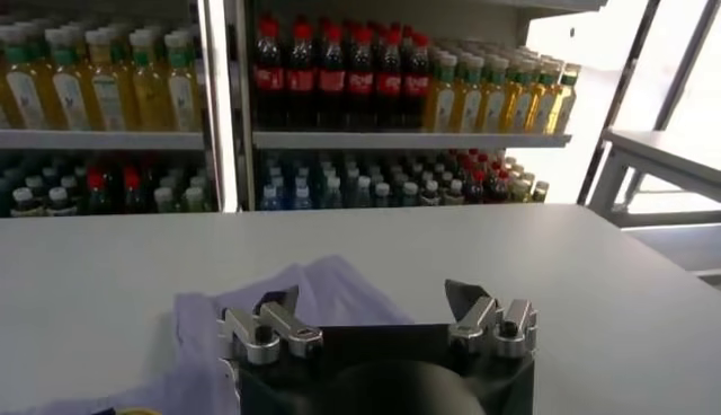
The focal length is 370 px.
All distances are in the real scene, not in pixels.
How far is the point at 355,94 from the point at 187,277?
698 mm

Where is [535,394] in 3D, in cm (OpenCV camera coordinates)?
(10.8, 11.5, 23.4)

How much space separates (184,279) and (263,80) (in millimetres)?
641

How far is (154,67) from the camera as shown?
79.5cm

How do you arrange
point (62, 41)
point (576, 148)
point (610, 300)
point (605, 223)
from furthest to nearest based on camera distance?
1. point (576, 148)
2. point (62, 41)
3. point (605, 223)
4. point (610, 300)

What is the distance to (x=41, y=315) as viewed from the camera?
0.26m

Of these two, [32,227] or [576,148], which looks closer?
[32,227]

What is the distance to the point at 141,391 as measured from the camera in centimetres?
20.9

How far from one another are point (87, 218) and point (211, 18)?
459 mm

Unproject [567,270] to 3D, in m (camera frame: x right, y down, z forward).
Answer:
(0.194, 0.056, 0.357)

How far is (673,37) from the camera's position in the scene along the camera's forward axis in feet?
5.52

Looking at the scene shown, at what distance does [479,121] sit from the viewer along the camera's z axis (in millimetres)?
1001

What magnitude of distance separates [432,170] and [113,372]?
101.7 cm

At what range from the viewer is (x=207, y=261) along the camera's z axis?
0.32 metres

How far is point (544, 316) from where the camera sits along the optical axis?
0.974ft

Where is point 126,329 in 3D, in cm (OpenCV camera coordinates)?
(-16.1, 8.0, 25.0)

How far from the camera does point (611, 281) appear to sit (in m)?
0.35

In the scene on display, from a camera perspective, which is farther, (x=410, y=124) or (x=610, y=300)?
(x=410, y=124)

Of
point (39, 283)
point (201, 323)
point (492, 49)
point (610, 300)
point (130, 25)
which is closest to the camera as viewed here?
point (201, 323)

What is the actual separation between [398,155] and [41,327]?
1073 mm

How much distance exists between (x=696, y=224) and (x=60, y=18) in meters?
3.14

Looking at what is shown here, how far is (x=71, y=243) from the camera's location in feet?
1.07

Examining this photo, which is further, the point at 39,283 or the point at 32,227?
the point at 32,227
